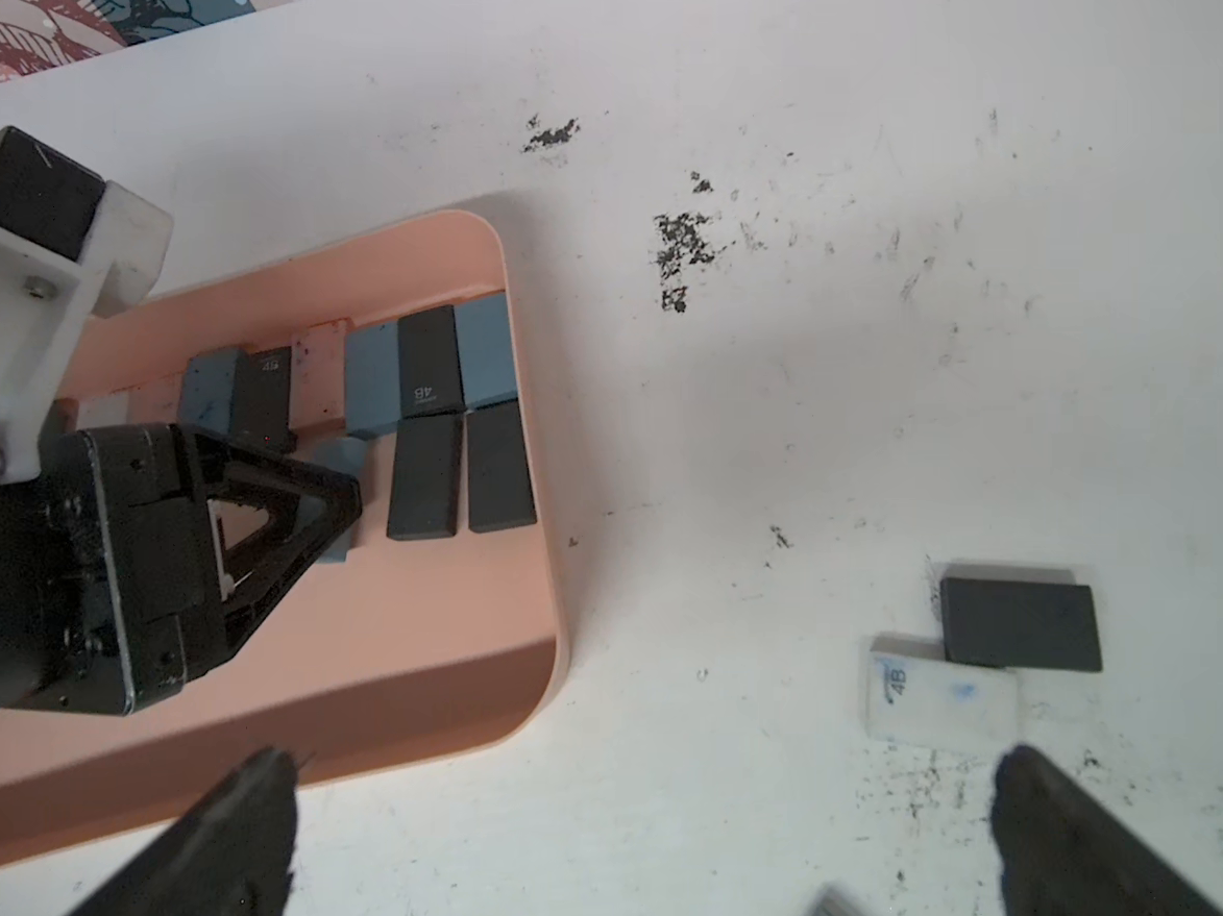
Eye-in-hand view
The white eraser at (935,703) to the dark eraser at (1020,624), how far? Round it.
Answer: Around 4 centimeters.
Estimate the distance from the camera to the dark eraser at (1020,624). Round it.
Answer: Around 23 centimeters.
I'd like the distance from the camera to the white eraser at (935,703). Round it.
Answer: Around 22 centimeters.
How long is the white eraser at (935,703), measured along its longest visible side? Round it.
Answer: Around 5 centimeters.
